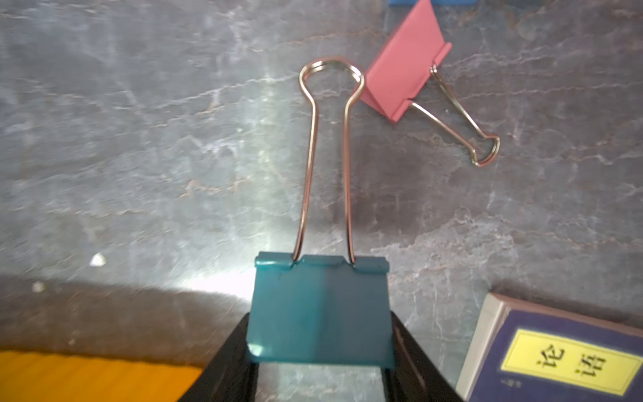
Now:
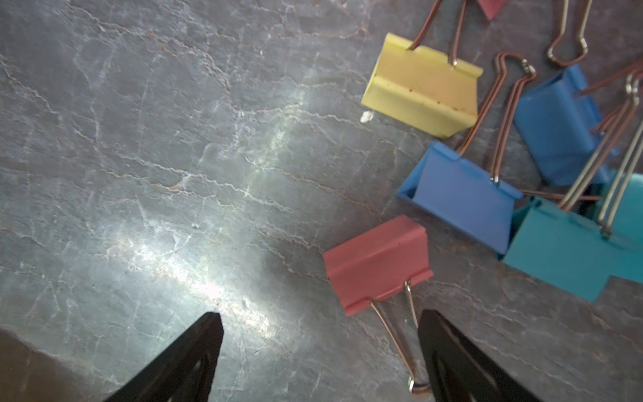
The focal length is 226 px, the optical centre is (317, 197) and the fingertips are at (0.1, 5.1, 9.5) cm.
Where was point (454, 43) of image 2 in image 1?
out of view
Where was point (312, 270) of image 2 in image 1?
[351, 112]
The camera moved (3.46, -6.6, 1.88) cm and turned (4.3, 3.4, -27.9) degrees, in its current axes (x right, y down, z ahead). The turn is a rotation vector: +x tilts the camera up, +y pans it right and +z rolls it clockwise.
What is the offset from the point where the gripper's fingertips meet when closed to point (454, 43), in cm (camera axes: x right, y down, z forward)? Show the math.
Match in image 1: out of view, so can't triangulate
Depth ≈ 12.2 cm
Right of the camera ≈ 7.4 cm
Down from the camera ≈ -7.8 cm
Offset = (right, down, depth) - fingertips = (7.4, -7.8, 12.2) - (0.1, 5.1, 9.5) = (7.3, -12.9, 2.7) cm
If I closed now, would that point be between the fingertips? no
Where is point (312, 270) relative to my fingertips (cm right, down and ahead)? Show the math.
Match in image 1: (351, 112)
Lens distortion: small, but non-square pixels can throw off triangulation
Depth ≈ 13.1 cm
Right of the camera ≈ -0.3 cm
Down from the camera ≈ 3.9 cm
Offset = (right, down, depth) - fingertips = (-0.3, 3.9, 13.1) - (0.1, 5.1, 9.5) = (-0.4, -1.2, 3.6) cm
If I closed now, would that point be between the fingertips? no
